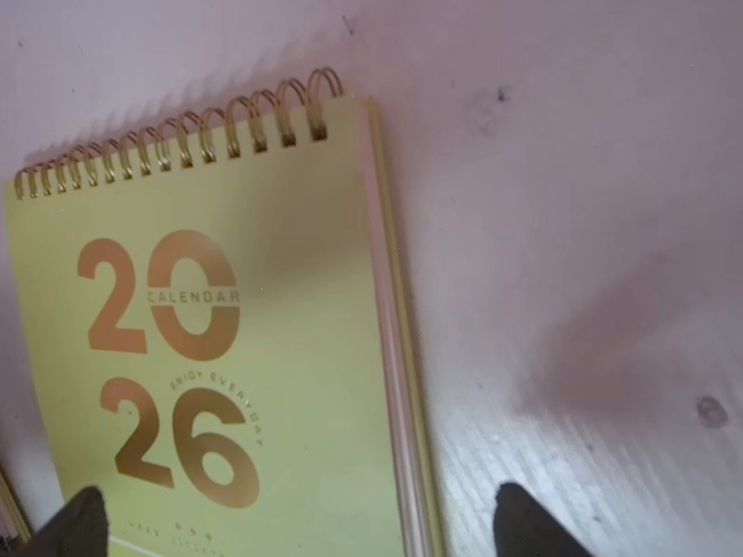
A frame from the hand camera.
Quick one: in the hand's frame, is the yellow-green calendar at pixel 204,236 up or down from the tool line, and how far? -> You'd move 1.1 inches up.
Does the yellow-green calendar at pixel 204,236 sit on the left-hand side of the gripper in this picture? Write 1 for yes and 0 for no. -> 1
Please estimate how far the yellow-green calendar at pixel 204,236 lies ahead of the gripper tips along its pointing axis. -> Roughly 2.5 inches ahead of the tips.
